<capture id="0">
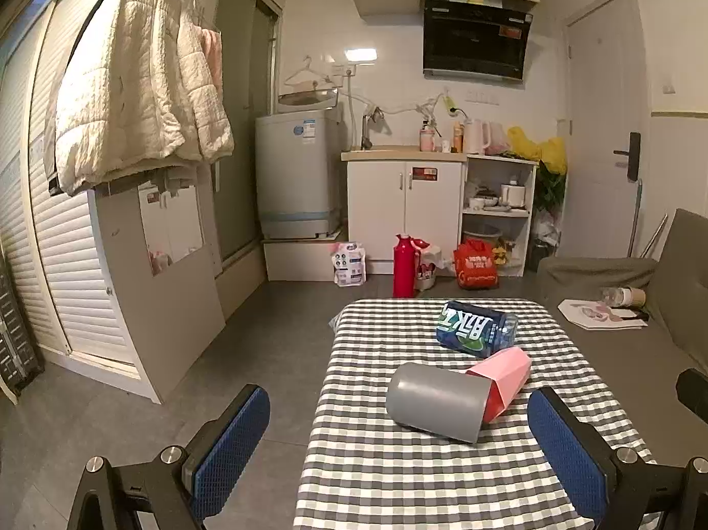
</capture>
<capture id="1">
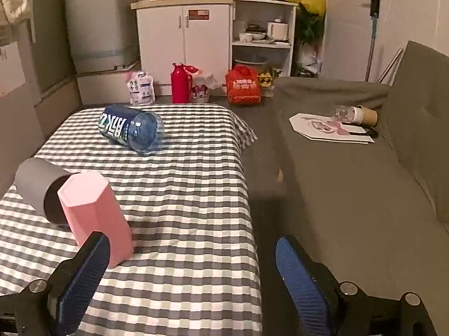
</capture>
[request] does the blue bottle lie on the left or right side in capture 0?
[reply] Right.
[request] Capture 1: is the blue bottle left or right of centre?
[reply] Left.
